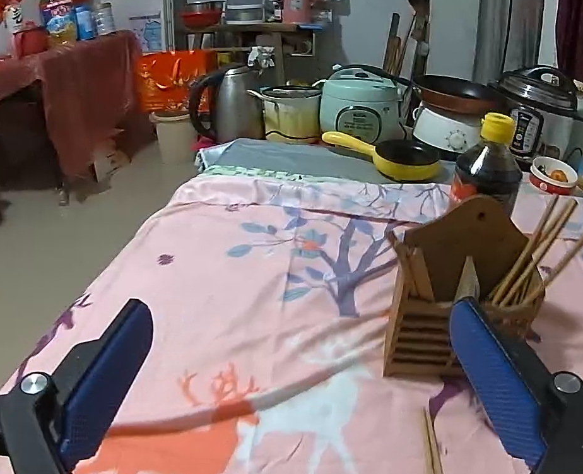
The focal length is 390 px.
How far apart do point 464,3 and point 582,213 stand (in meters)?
1.814

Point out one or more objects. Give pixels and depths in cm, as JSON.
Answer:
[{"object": "dark sauce bottle", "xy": [488, 170], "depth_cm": 34.7}, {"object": "yellow pan", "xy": [402, 160], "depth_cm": 79.9}, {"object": "pink deer-print tablecloth", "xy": [238, 271], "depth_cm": 55.5}, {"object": "wooden utensil holder", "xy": [418, 334], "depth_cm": 36.5}]

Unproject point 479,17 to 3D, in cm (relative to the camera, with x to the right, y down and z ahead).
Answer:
(113.0, -128.6, 184.5)

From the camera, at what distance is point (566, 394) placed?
0.219 feet

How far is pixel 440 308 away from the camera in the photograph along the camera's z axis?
343 millimetres

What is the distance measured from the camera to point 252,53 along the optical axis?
1.936m

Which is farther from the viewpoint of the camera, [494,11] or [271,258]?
[494,11]

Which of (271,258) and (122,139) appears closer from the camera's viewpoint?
(271,258)

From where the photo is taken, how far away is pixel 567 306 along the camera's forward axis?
458mm

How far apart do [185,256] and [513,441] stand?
1.806 ft

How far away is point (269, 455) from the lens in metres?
0.329

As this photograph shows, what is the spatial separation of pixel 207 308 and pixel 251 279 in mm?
79

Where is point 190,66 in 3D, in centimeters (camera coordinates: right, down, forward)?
(-55.0, -90.4, 189.5)

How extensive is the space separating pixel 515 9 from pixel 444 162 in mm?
1487

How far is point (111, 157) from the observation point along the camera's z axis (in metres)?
1.970

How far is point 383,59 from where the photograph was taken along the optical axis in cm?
230.0

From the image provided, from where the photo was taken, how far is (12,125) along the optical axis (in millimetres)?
1853

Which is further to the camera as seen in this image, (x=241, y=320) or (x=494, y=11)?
(x=494, y=11)
